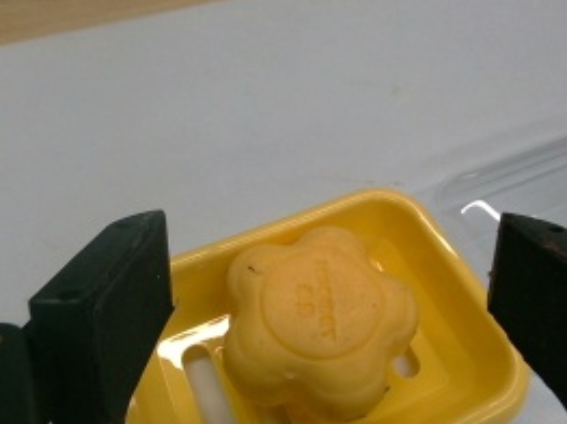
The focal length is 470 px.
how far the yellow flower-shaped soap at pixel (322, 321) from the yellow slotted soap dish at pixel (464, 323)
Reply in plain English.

0.057 metres

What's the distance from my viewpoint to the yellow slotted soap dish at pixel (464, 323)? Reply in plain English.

Estimated at 0.165 metres.

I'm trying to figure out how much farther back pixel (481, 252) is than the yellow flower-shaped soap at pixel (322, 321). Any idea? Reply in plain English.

0.069 metres.

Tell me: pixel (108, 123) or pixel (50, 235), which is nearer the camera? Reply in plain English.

pixel (50, 235)

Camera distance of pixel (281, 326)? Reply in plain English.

Somewhere near 0.141 metres.

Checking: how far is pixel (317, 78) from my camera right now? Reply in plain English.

It's roughly 0.276 metres from the lens.

